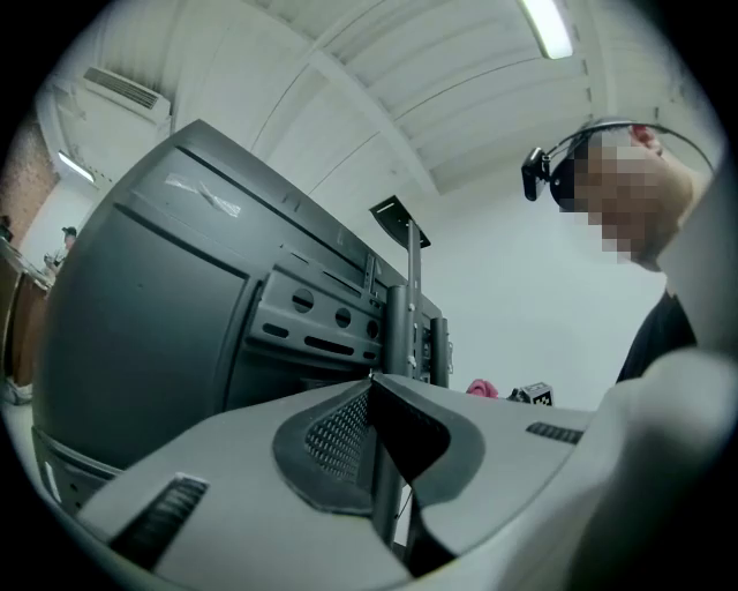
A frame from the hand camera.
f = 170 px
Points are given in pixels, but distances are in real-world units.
### I'm wondering how far point (330, 208) is from point (330, 231). Roughly is fine.
66 inches.

### How distant is point (316, 155) from point (378, 242)? Roughly is fine.
39 inches.

### Please estimate how far point (353, 142) lies from point (449, 313). Roughly is fine.
59 inches.

